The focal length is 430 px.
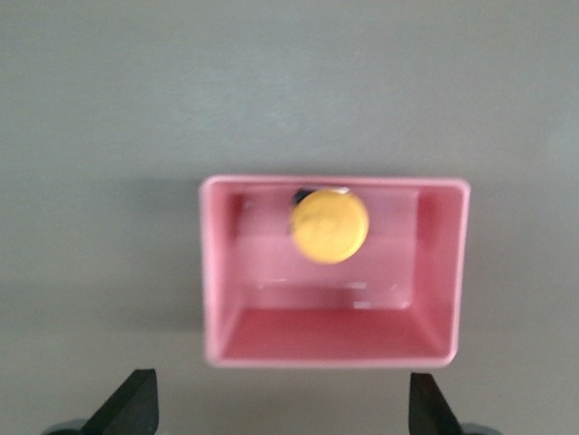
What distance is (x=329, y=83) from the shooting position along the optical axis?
292mm

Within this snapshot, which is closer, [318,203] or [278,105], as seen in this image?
[318,203]

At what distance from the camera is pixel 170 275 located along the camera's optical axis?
1.031 ft

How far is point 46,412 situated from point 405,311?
28.2 centimetres

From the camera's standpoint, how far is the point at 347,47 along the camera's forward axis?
288mm

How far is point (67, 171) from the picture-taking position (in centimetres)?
30.3

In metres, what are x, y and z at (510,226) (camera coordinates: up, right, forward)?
(-0.007, 0.163, 0.306)

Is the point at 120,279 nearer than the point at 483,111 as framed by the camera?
No

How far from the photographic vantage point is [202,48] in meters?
0.290

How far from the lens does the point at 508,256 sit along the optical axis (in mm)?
309

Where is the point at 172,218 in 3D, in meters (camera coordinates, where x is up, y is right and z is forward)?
(-0.001, -0.082, 0.308)

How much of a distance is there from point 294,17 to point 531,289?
10.28 inches

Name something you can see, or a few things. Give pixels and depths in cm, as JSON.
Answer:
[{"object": "pink bin", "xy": [331, 353], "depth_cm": 25.6}, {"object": "yellow button", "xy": [331, 225], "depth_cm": 22.3}]

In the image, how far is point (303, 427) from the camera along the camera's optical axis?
331 millimetres

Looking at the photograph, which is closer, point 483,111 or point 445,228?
point 445,228

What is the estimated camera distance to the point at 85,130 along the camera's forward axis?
0.299 m

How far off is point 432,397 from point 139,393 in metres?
0.091
